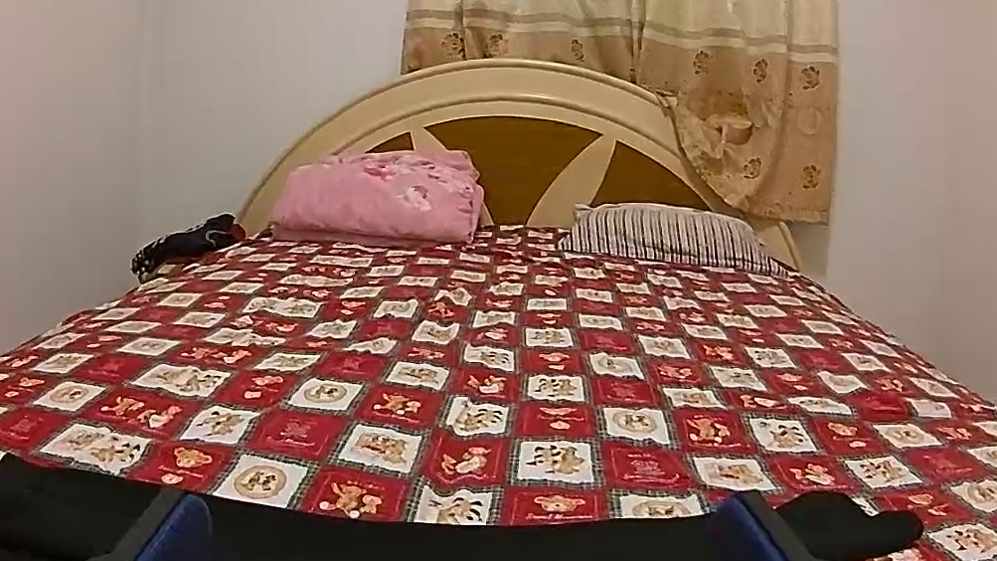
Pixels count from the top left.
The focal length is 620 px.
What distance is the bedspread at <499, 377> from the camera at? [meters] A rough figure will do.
It's roughly 0.82 meters from the lens.
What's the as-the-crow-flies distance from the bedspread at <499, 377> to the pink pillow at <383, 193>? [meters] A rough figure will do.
Approximately 0.96 meters.
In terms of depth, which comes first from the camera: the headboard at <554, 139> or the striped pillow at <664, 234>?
The striped pillow is closer.
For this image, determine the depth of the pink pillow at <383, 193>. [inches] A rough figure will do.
About 65 inches.
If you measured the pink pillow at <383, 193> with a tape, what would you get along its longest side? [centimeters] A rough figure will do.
Estimated 58 centimeters.
